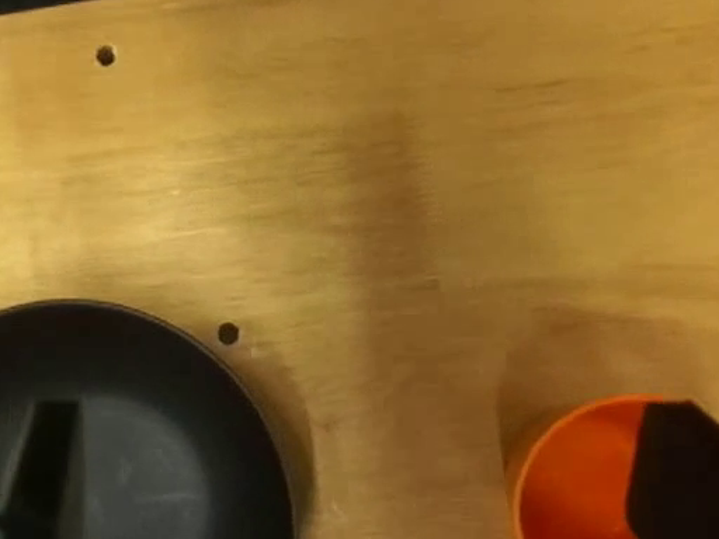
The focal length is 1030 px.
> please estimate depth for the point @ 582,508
17.2 inches
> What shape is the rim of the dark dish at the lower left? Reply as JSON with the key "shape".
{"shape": "round"}
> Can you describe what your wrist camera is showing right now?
I'm looking down at a light wooden surface with a couple of small dark holes in it. A round black dish is partly in view at the lower left, and a bright orange round container is partly in view at the lower right. Dark shapes that are probably my gripper fingers show at the bottom corners.
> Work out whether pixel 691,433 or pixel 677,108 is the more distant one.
pixel 677,108
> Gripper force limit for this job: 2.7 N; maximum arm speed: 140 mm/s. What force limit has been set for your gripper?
My gripper force limit is 2.7 N.
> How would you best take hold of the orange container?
Gently pinch its rim.
